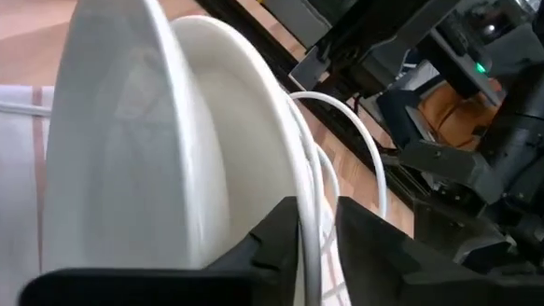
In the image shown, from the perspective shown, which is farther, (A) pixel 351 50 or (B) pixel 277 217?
(A) pixel 351 50

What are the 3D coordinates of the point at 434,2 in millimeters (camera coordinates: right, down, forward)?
(222, -206, 406)

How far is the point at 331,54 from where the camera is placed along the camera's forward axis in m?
0.56

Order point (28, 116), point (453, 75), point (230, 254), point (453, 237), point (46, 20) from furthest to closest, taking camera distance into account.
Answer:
point (453, 75)
point (46, 20)
point (28, 116)
point (453, 237)
point (230, 254)

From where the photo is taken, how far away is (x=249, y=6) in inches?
24.59

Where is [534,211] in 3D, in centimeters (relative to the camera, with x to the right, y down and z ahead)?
(18.1, 4.0, 20.1)

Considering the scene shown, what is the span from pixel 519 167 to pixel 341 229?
19.2 cm

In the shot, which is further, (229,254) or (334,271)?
(334,271)

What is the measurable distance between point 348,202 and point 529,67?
0.24 meters

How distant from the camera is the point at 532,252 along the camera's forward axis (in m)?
0.22

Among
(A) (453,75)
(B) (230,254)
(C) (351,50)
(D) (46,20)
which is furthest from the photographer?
(A) (453,75)

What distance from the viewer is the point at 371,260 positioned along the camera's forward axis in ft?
0.22

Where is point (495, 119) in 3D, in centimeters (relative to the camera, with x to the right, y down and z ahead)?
(17.6, -2.6, 23.1)

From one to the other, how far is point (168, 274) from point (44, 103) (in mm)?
306

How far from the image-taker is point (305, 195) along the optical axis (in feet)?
0.30

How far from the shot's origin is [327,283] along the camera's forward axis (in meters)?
0.36

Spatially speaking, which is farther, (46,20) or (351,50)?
(351,50)

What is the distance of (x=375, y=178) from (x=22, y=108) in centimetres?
52.4

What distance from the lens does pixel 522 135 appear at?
0.681ft

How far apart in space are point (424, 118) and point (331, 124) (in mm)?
1145

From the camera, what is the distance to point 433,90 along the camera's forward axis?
1.50m

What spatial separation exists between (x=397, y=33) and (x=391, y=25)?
2.4 cm

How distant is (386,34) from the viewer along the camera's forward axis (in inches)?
17.85
